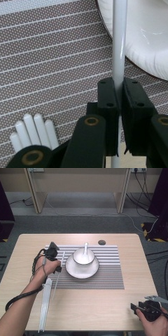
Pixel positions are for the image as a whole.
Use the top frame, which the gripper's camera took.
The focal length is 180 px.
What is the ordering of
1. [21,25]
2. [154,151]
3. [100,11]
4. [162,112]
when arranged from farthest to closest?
[162,112] > [21,25] > [100,11] > [154,151]

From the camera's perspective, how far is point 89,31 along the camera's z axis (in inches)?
7.03

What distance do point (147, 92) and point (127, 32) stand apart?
0.07 metres

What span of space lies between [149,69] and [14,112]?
0.433 ft

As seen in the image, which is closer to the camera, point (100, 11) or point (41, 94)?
point (100, 11)

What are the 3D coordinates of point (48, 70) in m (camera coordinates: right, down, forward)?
(-0.033, -0.013, 0.176)

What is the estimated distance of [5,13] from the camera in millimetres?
169

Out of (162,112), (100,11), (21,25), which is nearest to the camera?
(100,11)

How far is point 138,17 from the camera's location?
17.6 centimetres

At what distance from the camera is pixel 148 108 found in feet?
0.24

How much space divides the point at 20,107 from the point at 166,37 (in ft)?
0.54

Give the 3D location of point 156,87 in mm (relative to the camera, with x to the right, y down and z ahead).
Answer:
(80, 4, 190)

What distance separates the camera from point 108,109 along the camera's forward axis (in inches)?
2.99

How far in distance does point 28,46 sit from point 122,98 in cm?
11.4

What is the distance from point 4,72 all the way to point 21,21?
0.164 feet

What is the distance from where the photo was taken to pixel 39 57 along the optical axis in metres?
0.17

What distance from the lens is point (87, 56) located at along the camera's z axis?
17.9cm

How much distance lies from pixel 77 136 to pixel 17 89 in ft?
0.41

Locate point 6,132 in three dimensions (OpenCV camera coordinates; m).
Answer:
(-0.071, 0.045, 0.174)

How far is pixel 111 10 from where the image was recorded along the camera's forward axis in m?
0.17

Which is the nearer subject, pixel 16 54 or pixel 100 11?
pixel 100 11

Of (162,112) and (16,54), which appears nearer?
(16,54)

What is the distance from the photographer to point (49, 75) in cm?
17.6
